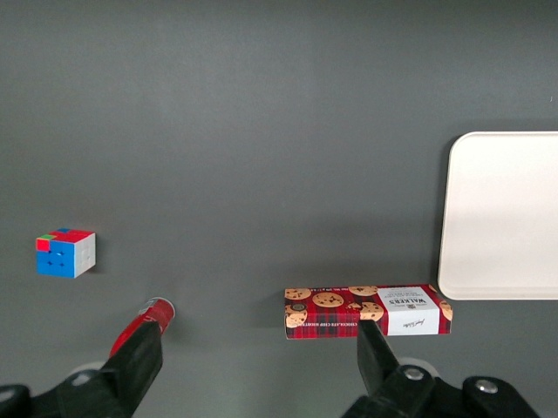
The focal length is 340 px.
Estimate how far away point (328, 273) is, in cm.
54.6
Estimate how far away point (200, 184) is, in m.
0.51
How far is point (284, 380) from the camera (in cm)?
58.4
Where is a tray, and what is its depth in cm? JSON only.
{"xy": [506, 218], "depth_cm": 52.7}
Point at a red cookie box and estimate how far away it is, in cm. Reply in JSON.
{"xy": [366, 311], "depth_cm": 46.8}
